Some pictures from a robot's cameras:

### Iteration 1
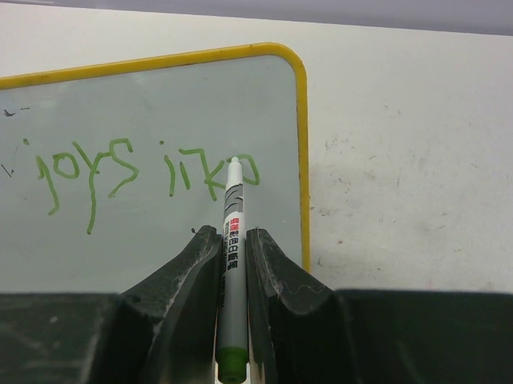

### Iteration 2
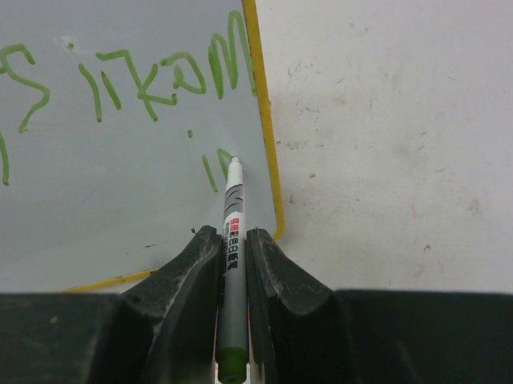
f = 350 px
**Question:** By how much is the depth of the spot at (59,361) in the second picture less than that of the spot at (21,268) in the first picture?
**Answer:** 230 mm

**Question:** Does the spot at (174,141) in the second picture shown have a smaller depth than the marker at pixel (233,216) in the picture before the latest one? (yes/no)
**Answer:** no

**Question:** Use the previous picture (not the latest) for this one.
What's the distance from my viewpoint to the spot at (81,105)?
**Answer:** about 193 mm

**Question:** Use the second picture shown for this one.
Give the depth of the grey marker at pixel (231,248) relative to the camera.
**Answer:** about 123 mm

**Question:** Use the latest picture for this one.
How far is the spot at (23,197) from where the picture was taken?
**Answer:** about 197 mm

